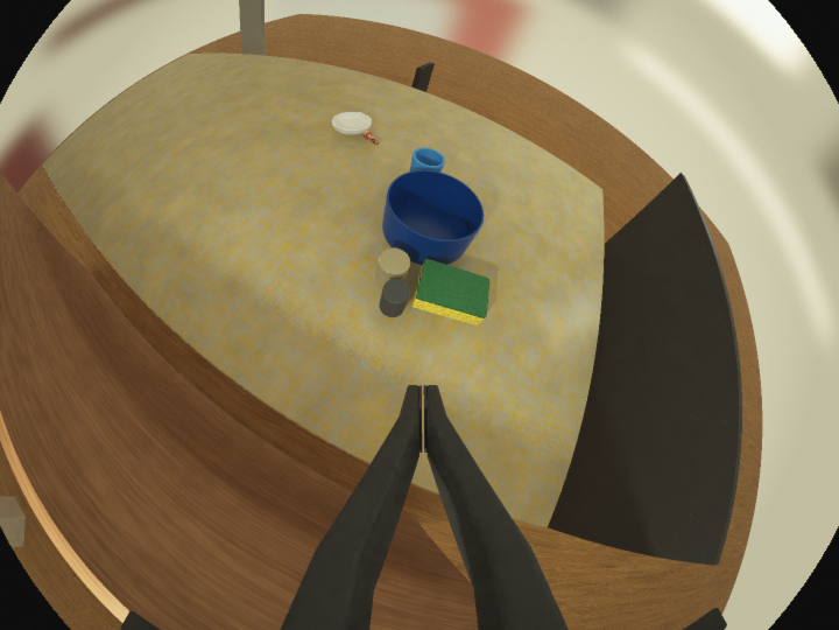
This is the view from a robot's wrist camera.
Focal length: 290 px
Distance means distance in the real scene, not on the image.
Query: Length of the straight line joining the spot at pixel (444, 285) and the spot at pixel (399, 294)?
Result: 0.070 m
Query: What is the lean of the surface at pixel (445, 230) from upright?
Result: 90°
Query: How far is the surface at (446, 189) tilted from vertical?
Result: 1°
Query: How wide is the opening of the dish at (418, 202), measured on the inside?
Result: 0.143 m
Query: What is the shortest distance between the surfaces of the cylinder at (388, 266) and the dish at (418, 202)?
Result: 0.021 m
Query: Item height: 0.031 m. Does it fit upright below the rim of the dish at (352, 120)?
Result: no
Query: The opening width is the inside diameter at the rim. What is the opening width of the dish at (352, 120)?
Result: 0.083 m
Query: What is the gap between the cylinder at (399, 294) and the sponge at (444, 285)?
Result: 0.010 m
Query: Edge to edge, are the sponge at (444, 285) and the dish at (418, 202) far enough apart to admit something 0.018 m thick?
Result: no
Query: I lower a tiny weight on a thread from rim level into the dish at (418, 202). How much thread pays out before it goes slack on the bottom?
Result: 0.061 m
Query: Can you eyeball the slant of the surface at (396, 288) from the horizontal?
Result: 0°
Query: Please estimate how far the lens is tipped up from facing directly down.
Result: 26°
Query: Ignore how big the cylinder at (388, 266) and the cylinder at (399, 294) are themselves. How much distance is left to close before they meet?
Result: 0.005 m
